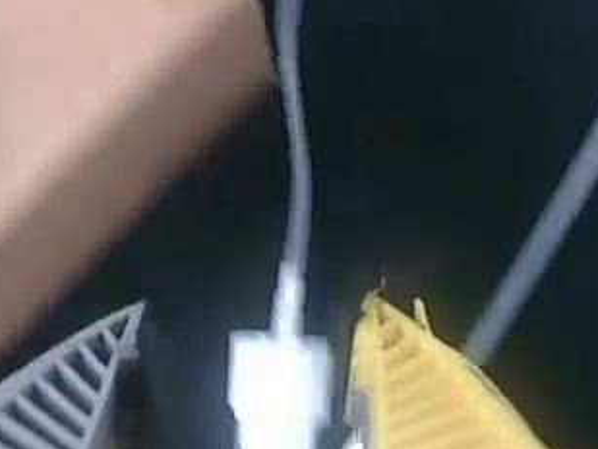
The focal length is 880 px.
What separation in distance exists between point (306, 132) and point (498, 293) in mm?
67

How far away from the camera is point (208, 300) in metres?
0.239

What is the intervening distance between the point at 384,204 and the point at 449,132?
0.088 feet

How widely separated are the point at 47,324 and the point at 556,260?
0.449ft

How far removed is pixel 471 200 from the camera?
23.6 cm

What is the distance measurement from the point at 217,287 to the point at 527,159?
0.292 feet

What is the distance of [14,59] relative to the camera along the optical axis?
0.279 meters

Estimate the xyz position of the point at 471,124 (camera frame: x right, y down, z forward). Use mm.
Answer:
(47, -27, 241)

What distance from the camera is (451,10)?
25.0cm

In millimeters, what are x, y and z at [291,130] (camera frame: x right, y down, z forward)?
(-2, -27, 248)

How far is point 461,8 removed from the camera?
0.250m

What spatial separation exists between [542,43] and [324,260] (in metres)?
0.085

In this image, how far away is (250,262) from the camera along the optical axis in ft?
0.787

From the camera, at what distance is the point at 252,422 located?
228 mm

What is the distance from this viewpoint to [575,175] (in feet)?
0.767

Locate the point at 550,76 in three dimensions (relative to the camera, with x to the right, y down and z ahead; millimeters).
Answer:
(68, -40, 241)

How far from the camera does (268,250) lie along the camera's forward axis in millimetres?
240

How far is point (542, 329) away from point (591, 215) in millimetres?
32
